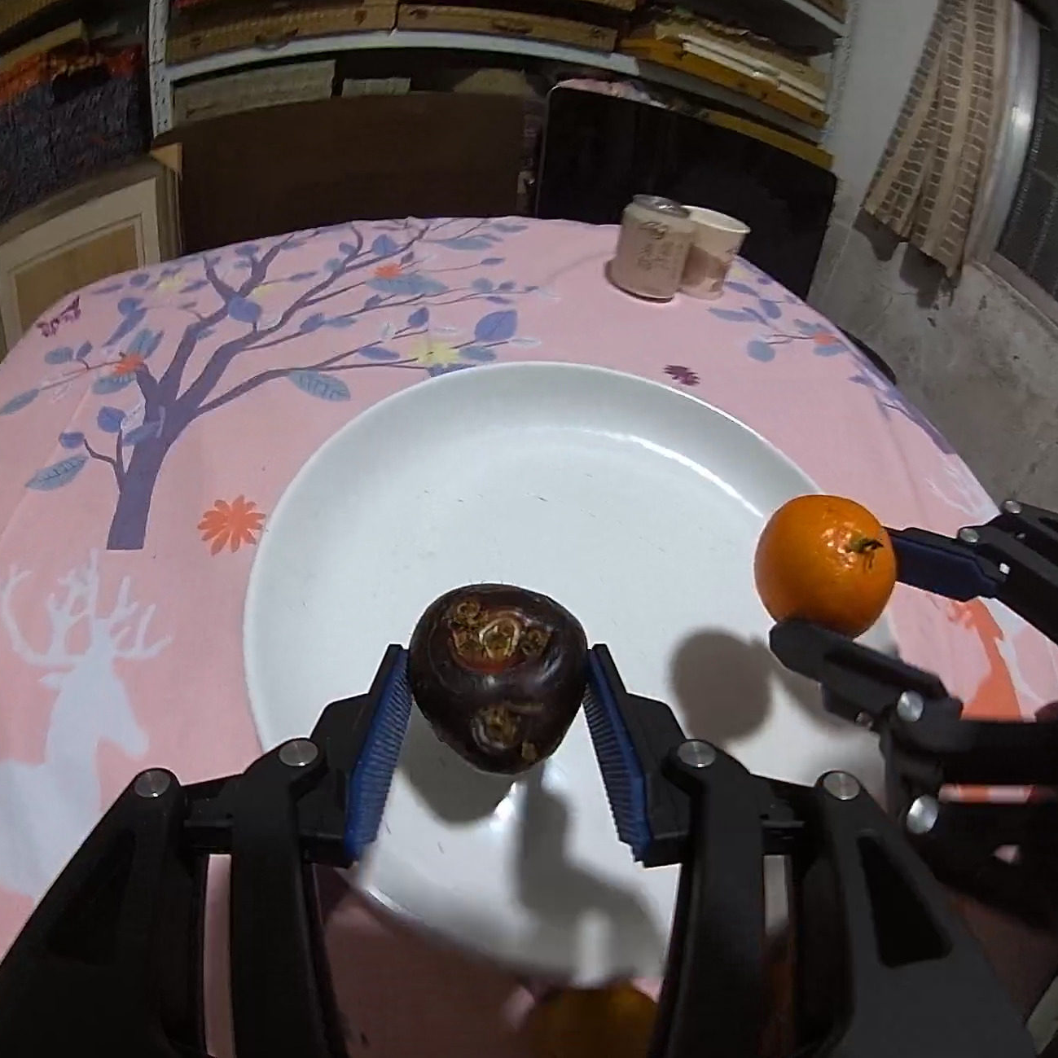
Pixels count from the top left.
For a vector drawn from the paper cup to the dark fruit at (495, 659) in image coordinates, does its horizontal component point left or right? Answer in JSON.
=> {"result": "left"}
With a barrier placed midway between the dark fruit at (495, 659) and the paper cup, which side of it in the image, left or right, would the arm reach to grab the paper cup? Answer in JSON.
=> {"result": "right"}
